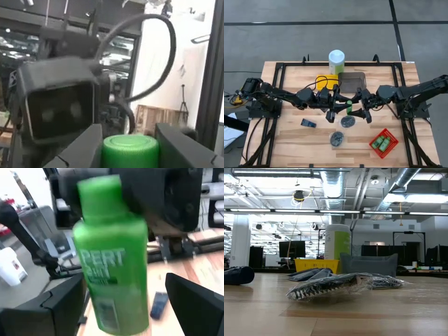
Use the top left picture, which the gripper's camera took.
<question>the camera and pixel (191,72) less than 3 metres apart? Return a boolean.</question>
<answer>false</answer>
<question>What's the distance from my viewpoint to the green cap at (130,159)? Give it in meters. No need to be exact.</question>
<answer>0.1 metres</answer>
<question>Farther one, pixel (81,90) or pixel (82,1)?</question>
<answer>pixel (82,1)</answer>
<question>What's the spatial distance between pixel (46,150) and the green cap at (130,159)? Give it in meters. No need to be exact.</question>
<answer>0.1 metres</answer>
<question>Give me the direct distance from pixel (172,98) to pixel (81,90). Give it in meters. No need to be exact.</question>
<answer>4.4 metres</answer>
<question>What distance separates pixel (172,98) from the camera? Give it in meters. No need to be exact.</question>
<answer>4.5 metres</answer>
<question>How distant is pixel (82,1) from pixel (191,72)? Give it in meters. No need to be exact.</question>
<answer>2.2 metres</answer>
